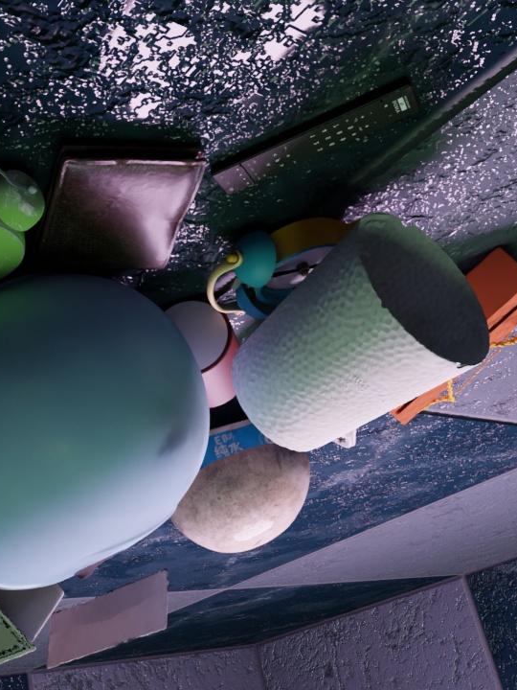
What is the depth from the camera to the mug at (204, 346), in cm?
78.3
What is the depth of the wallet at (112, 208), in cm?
59.8
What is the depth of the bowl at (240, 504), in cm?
102.5
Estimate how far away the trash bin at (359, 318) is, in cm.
67.5
